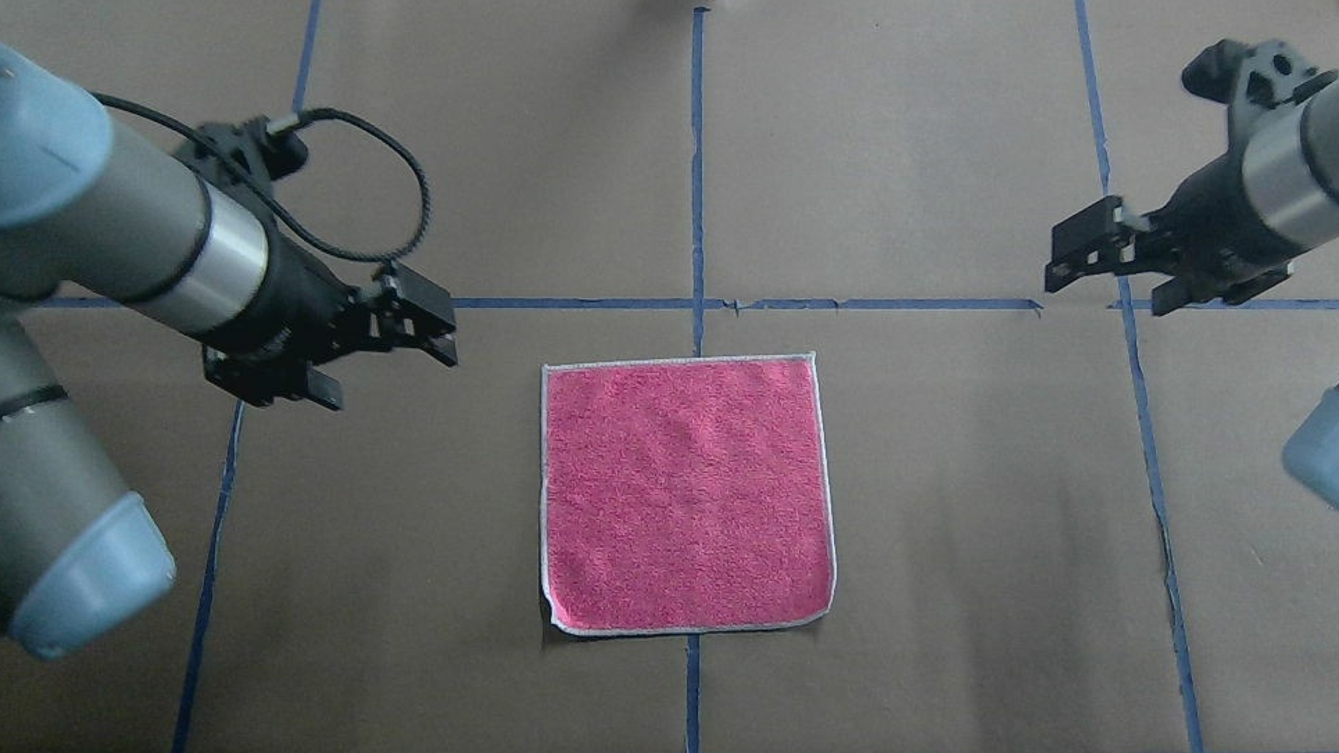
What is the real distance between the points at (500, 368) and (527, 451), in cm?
8.4
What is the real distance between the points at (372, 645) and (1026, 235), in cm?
69.4
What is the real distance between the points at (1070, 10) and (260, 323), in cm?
88.0
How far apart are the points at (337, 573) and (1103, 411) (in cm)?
67.4
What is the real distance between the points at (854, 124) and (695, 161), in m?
0.165
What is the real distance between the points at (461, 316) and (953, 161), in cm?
49.8
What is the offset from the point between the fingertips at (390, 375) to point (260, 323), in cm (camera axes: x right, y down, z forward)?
-1.7, -2.0, -15.9
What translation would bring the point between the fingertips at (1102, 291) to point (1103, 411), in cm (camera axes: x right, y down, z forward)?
5.6, 8.8, 13.9
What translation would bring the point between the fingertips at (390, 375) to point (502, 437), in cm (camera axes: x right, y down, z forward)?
4.2, 4.7, 16.9
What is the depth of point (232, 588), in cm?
79.7
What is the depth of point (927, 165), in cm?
95.2
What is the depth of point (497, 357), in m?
0.881
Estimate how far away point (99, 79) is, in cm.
97.9
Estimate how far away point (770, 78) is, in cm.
98.7
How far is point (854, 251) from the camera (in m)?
0.924
